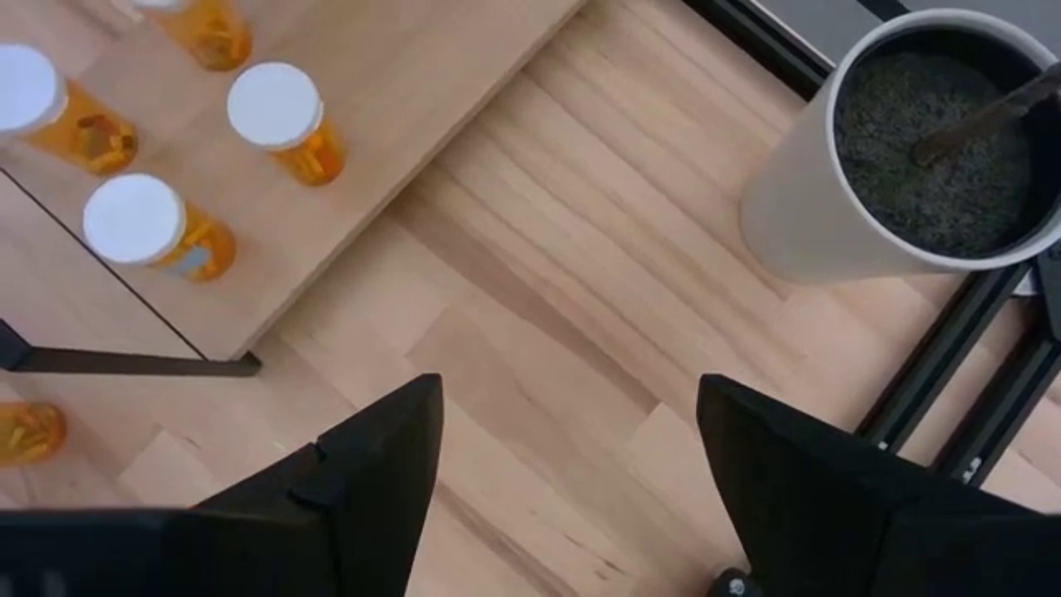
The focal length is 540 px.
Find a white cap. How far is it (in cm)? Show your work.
Position in the image: (274, 98)
Opposite edges: (242, 73), (306, 137)
Span in the image = √((306 - 242)² + (137 - 73)²) = 91 px
Actual span ≈ 4.8 cm
Distance = focal length · actual span / span in the image = 540 · 4.8 / 91 = 28.5 cm
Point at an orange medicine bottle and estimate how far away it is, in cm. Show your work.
Position in the image: (150, 231)
Opposite edges: (152, 266), (169, 187)
Span in the image = √((169 - 152)² + (266 - 187)²) = 81 px
Actual span ≈ 4.0 cm
Distance = focal length · actual span / span in the image = 540 · 4.0 / 81 = 26.7 cm
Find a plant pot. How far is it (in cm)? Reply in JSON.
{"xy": [816, 237], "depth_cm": 30.2}
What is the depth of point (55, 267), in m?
0.365
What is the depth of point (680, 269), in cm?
38.6
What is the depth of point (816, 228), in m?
0.295
